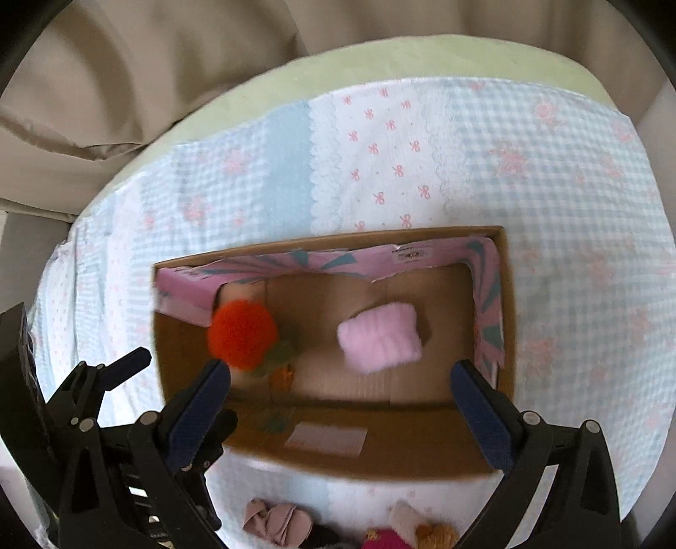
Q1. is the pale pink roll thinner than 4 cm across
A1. Nope

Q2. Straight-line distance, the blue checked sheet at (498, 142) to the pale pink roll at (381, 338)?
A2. 23.8 cm

